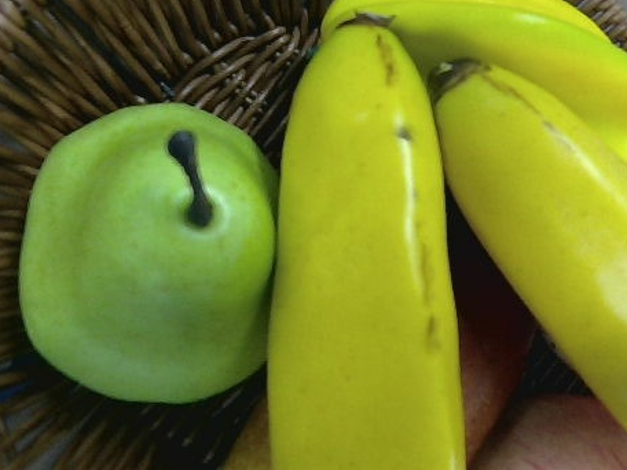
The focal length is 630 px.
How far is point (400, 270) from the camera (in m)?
0.126
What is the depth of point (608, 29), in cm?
21.3
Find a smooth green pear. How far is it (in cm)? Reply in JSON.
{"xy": [149, 242], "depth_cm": 11.9}
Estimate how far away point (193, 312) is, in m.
0.129
